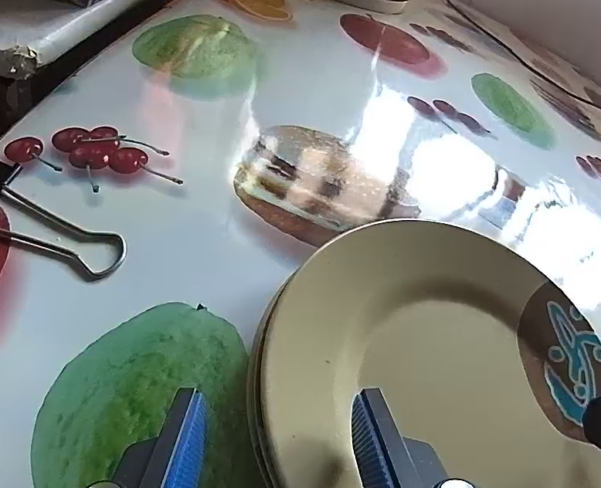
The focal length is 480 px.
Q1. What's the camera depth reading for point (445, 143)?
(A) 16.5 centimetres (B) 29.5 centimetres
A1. B

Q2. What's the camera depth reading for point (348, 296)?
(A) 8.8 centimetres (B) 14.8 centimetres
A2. B

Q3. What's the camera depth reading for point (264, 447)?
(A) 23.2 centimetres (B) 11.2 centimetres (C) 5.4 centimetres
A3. B

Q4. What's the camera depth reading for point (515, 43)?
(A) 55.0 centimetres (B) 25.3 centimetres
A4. A

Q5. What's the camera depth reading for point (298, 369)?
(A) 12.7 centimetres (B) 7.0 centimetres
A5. A

